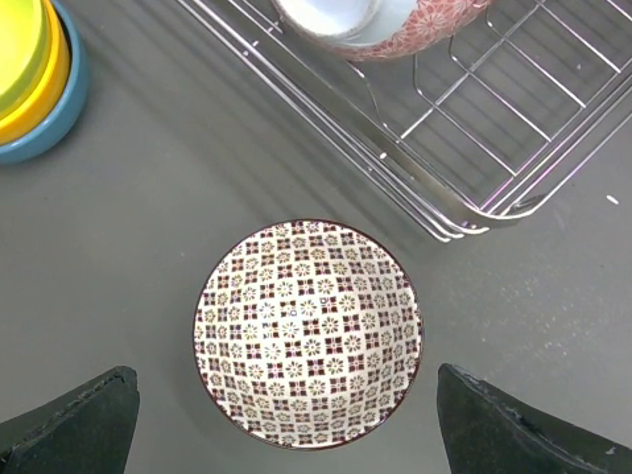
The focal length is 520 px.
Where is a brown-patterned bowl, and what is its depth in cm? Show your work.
Position in the image: (308, 330)
Edges: (194, 335), (421, 335)
Apparent span = 421 − 194 = 227 px
True span ≈ 11.4 cm
Distance from the camera = focal length × true span ÷ apparent span = 520 × 11.4 ÷ 227 = 26.1 cm
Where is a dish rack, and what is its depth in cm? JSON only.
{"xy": [469, 130], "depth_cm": 32.7}
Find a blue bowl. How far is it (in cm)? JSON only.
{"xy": [50, 132], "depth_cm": 31.5}
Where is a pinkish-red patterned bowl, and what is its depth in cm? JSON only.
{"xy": [358, 27], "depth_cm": 19.4}
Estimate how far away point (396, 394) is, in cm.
25.3
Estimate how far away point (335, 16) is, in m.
0.199
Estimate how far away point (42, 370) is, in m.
0.330
